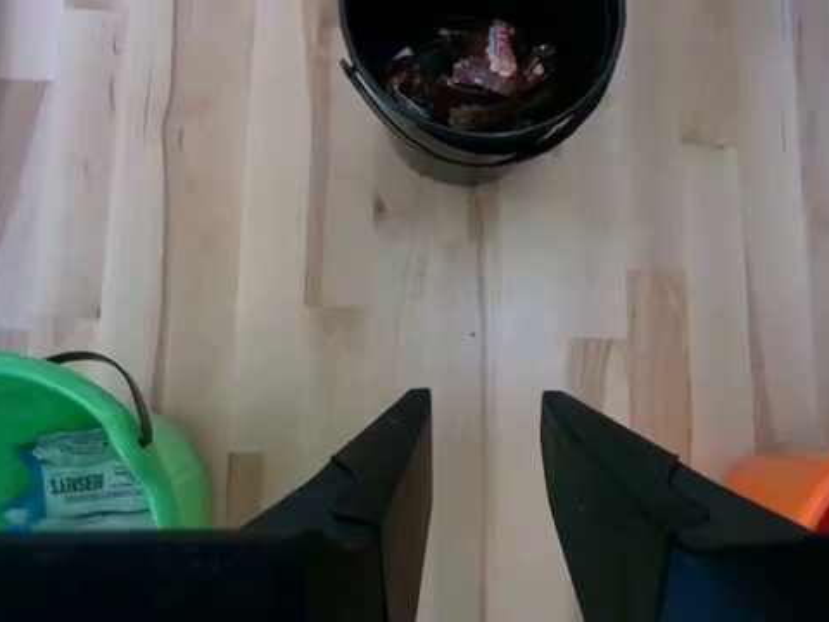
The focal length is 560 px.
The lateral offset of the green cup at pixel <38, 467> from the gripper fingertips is 24.0 centimeters left.
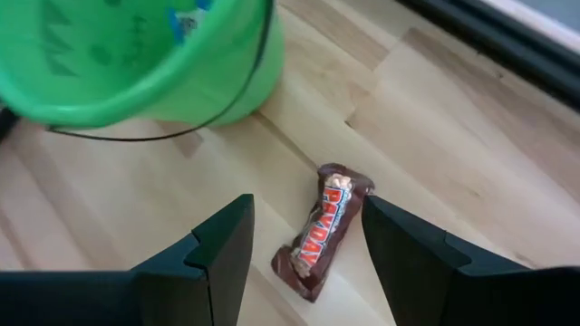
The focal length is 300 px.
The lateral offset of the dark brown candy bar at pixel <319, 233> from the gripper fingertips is 1.0 centimeters right.
